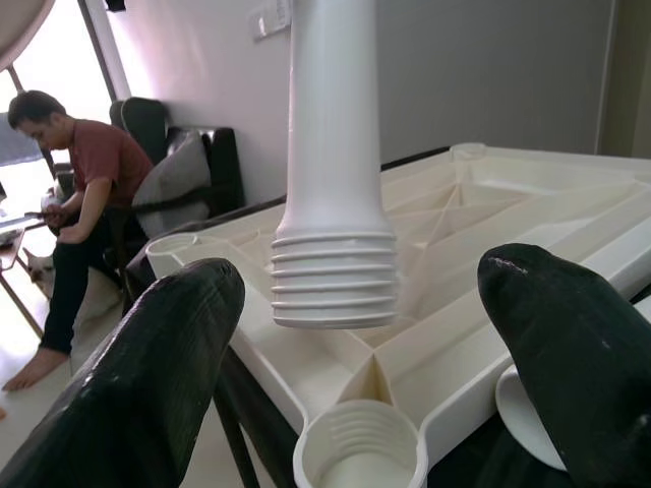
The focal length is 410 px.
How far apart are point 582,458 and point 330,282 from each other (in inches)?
3.34

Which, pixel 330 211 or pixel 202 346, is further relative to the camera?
pixel 330 211

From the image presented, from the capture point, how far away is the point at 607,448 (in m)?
0.06

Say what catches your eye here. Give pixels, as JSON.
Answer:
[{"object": "person", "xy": [76, 192]}, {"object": "dark sofa", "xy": [225, 171]}]

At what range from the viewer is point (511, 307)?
0.279 feet

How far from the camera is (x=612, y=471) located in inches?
2.43

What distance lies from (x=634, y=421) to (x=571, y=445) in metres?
0.01

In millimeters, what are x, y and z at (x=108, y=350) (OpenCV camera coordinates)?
(-33, 17, 61)

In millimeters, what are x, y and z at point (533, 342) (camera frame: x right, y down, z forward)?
(40, 20, 77)

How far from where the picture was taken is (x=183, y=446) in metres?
0.07

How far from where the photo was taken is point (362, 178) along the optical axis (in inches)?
5.95

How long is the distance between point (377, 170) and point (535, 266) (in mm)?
86

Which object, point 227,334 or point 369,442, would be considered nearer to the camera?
point 227,334

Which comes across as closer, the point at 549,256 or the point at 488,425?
the point at 549,256

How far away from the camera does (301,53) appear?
15.5cm

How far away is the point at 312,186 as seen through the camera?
15.1 cm

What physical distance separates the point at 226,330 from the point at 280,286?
63 millimetres

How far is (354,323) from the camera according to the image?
5.31 inches
